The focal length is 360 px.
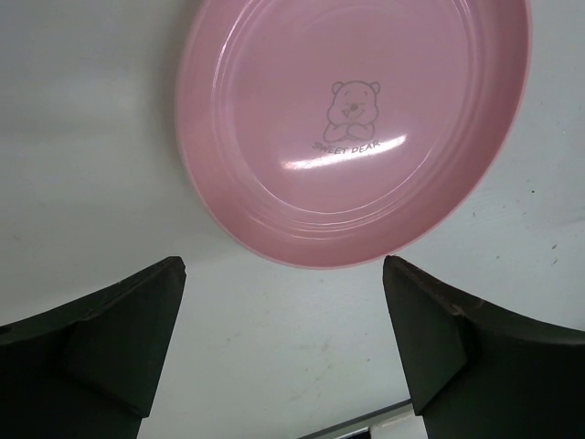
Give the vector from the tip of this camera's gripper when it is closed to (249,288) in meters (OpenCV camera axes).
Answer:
(-0.028, 0.031, 0.117)

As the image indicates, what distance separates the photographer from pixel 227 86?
0.176 meters

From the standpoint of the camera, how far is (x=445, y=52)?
203 mm

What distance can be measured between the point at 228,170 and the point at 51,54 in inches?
3.68

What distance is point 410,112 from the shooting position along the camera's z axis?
0.715 ft

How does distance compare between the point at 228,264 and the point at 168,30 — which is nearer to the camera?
the point at 168,30

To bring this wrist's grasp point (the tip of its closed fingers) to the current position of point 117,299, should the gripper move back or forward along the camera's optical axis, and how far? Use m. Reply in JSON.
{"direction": "back", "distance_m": 0.052}

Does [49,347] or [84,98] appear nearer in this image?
[49,347]

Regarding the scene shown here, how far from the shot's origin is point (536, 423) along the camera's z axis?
0.059 m

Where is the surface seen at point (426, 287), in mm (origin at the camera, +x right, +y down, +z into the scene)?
(38, 18, 104)

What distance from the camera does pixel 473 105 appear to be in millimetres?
225

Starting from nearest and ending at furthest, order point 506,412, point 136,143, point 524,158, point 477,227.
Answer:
point 506,412 → point 136,143 → point 524,158 → point 477,227

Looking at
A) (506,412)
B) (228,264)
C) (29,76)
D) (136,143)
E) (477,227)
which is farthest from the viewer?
(477,227)

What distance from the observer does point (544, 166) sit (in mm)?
287

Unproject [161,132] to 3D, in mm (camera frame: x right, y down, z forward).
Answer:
(-70, -49, 187)

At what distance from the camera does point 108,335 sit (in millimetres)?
90

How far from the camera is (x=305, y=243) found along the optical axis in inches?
9.49

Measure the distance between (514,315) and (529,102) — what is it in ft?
0.731

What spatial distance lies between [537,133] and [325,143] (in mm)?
172

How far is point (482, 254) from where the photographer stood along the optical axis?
32.8cm

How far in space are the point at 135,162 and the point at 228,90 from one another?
0.211ft

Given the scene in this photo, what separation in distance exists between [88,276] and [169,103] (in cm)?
12.2

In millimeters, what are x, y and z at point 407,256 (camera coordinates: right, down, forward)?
(94, 27, 298)

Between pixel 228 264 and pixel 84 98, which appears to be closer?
pixel 84 98

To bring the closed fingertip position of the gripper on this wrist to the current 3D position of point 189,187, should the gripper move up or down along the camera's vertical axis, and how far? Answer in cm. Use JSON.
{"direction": "up", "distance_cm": 3.8}

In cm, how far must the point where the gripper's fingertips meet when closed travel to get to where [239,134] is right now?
8.1
